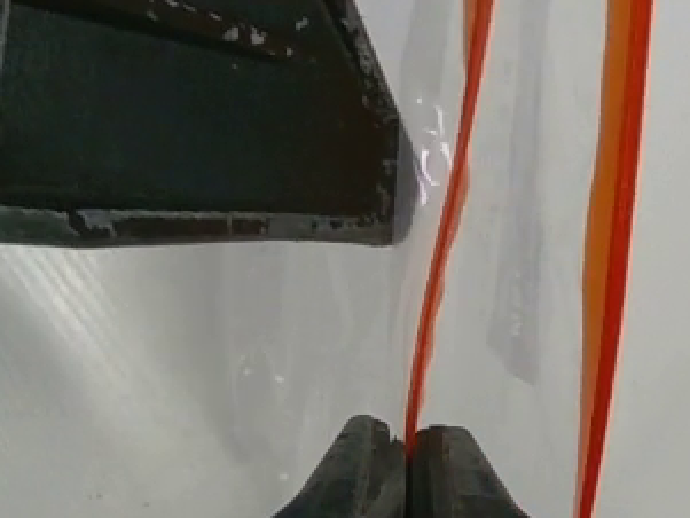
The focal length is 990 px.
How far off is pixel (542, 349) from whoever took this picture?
Roughly 17.1 in.
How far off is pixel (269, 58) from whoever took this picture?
Roughly 4.8 in.
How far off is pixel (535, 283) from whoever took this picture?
Roughly 17.3 in.
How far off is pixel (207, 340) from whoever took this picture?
Roughly 15.3 in.
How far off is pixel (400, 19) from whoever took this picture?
Roughly 17.1 in.
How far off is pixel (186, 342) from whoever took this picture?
Roughly 15.2 in.
